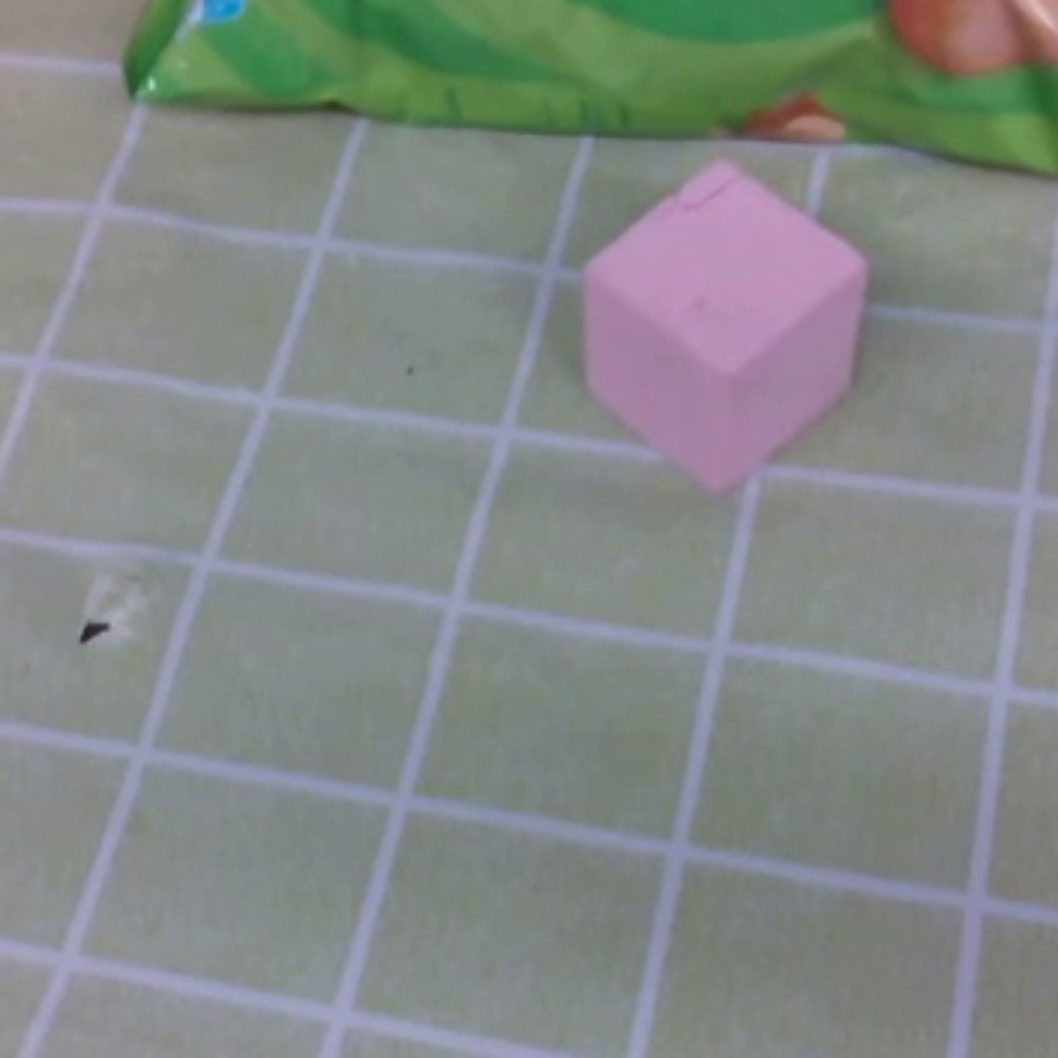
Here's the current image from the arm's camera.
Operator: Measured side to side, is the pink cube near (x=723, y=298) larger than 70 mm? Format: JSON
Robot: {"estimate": false}
